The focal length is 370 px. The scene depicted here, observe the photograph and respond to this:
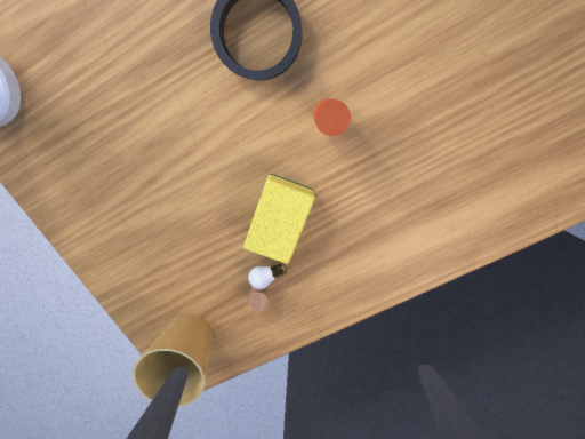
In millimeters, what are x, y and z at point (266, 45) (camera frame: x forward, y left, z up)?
(403, 28, 191)

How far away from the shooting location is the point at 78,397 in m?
1.50

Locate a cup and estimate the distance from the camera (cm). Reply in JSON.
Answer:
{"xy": [159, 365], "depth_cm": 48.7}

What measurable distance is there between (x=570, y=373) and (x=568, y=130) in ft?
1.48

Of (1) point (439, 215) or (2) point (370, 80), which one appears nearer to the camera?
(2) point (370, 80)

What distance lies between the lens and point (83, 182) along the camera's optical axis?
46.1cm

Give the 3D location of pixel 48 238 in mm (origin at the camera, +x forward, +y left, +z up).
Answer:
(487, 323, -25)

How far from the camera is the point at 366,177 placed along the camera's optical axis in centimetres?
44.6

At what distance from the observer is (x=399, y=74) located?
1.339 feet

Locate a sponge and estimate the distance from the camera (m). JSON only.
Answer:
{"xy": [279, 218], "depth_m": 0.426}

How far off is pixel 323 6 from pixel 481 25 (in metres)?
0.17

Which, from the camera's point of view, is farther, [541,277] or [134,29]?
[541,277]

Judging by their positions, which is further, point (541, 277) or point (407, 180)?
point (541, 277)

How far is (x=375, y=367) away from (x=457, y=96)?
672 mm

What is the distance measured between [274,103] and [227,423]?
58.73 inches

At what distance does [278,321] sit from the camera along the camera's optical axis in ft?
1.69

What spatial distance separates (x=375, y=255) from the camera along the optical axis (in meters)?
0.48

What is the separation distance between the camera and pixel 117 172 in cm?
45.5

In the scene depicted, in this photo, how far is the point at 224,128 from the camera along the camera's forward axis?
433 millimetres

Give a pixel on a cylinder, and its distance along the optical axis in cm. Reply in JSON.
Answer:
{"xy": [331, 117], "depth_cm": 35.0}

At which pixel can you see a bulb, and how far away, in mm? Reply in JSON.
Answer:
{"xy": [265, 274], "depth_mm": 466}
